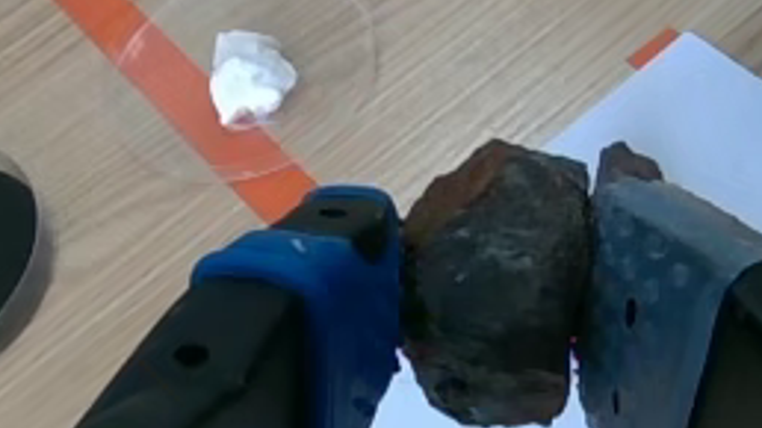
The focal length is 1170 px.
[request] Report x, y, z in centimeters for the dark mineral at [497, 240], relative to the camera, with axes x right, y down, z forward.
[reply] (1.3, 0.0, 13.5)
